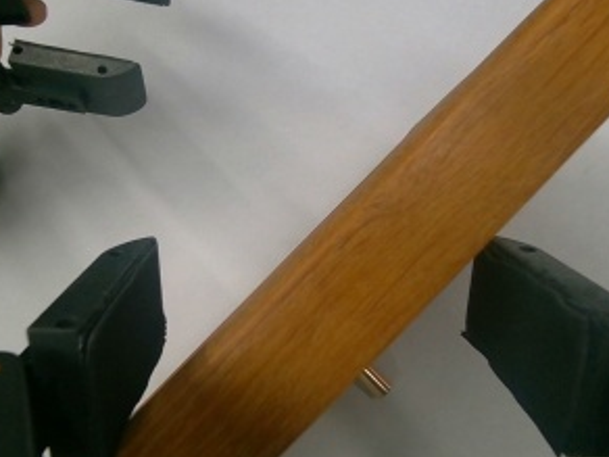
the spot at (228, 311)/the spot at (34, 289) farther from lens:
The spot at (34, 289)
the spot at (399, 349)/the spot at (338, 366) farther from lens:
The spot at (399, 349)
the spot at (49, 199)/the spot at (124, 455) farther from lens:
The spot at (49, 199)
viewer distance to the spot at (509, 7):
8.5 in
range the spot at (34, 289) to the spot at (228, 311):
4.6 in
